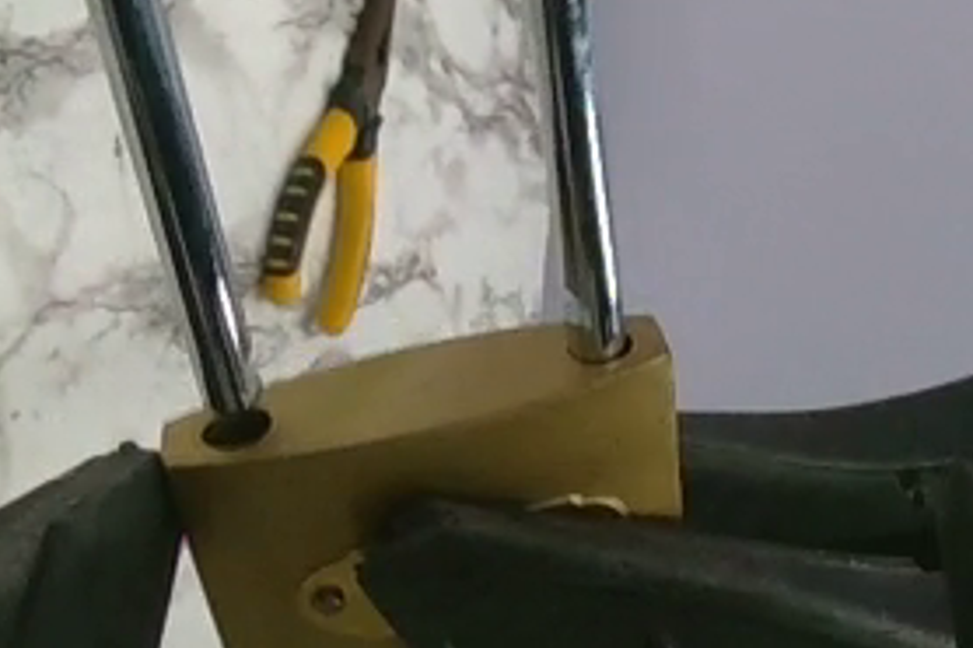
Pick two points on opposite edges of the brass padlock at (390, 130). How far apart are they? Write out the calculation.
True size ≈ 4.4 cm
Edge pixels: (141, 175), (592, 94)
Size in pixels = √((592 - 141)² + (175 - 94)²) = 458 px
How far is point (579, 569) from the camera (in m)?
0.151
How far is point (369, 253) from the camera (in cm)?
60.8
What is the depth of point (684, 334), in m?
0.826
